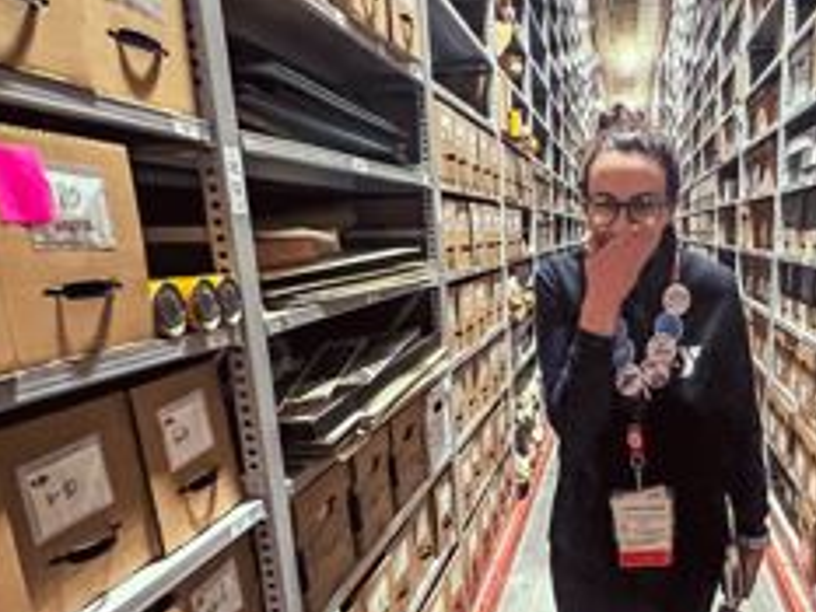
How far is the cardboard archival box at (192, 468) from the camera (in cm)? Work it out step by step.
Edges: (170, 373), (204, 530)
Actual size ≈ 21.6 cm
Apparent size = sqrt((204 - 170)^2 + (530 - 373)^2) = 161 px
Focal length ≈ 690 px
Depth = focal length * actual size / apparent size = 690 * 21.6 / 161 = 92.6 cm
